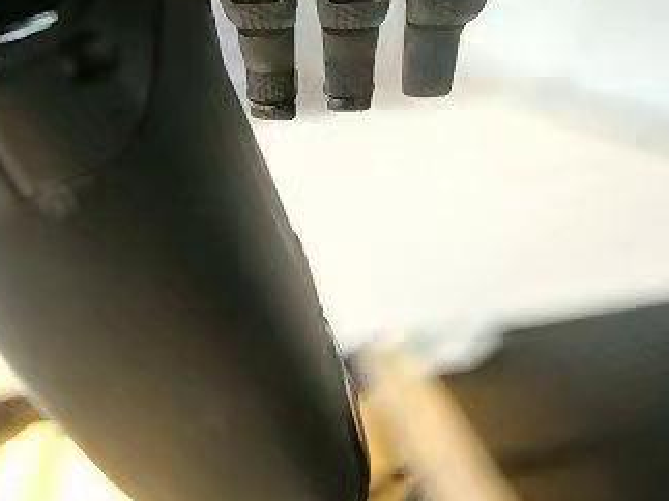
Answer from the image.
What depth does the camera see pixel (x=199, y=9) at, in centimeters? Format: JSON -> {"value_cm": 6.4}
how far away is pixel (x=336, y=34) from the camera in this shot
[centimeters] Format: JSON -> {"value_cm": 15.5}
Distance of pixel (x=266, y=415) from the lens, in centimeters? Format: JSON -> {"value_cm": 7.7}
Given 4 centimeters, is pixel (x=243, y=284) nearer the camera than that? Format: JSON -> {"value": false}
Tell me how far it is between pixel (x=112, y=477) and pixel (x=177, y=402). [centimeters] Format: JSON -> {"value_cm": 1.7}
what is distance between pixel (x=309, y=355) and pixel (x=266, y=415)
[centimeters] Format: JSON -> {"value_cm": 1.0}
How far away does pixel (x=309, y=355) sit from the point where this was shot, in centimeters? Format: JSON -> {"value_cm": 8.2}
